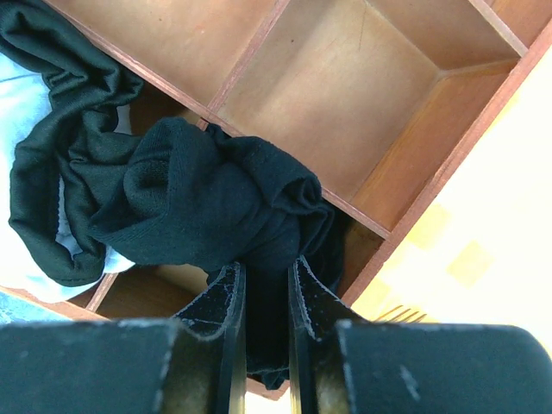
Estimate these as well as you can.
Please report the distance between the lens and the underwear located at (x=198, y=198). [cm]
9.7 cm

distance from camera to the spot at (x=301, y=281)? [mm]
102 mm

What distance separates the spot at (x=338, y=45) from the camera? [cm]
15.2 cm

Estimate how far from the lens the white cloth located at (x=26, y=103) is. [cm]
10.4 cm

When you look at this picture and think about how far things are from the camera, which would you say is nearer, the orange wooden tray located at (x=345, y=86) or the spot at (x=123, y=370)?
The spot at (x=123, y=370)

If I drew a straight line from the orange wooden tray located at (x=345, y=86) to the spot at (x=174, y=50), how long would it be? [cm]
7.8 cm

